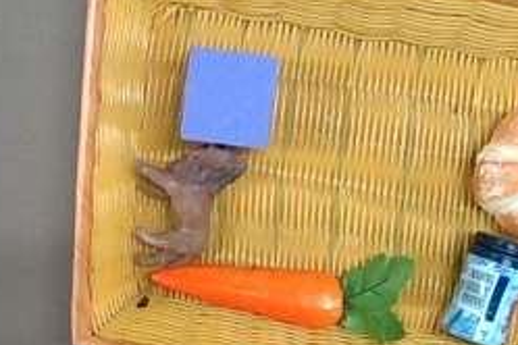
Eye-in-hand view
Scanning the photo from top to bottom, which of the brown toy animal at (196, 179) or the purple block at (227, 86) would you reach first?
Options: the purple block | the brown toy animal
the purple block
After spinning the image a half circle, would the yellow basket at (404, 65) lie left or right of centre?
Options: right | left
left
